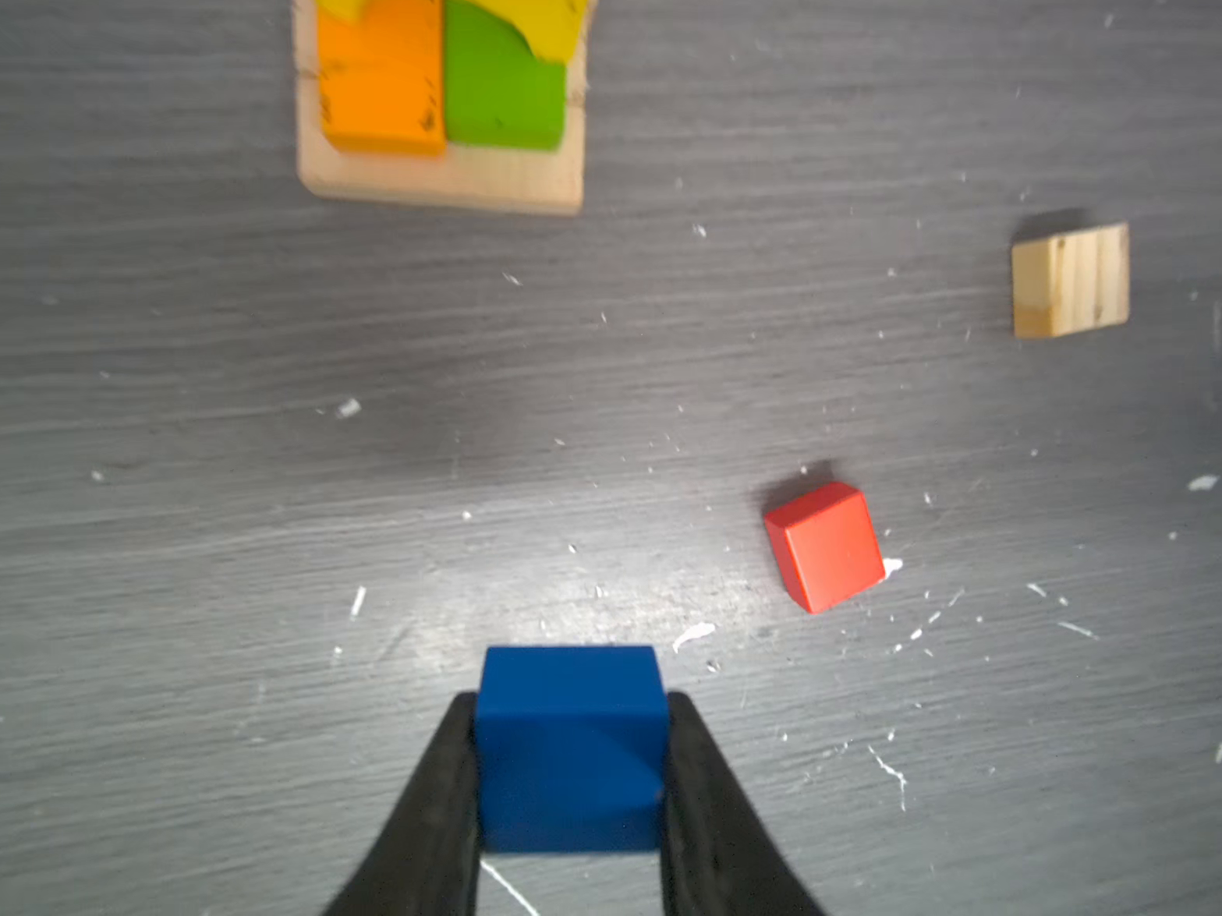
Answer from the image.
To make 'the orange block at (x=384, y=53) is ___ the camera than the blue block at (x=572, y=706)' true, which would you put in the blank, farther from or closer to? farther from
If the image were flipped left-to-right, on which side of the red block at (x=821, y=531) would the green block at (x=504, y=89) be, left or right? right
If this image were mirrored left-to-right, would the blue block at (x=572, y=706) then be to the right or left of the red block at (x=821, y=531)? right
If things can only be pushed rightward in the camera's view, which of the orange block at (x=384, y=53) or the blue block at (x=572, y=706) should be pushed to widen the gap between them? the blue block
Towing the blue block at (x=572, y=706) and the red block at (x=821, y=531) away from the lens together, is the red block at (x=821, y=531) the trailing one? no
